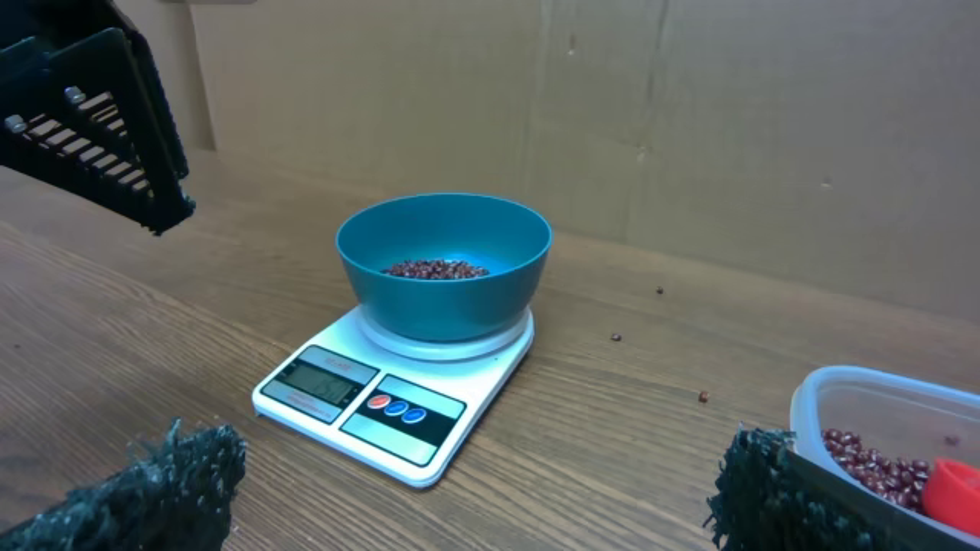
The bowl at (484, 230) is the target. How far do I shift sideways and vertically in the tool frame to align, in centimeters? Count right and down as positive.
[-0.4, 8.6]

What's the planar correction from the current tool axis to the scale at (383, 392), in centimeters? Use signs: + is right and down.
[-7.3, 15.1]

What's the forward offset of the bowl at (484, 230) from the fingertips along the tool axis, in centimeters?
36.8

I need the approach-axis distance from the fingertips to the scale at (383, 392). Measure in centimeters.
21.1

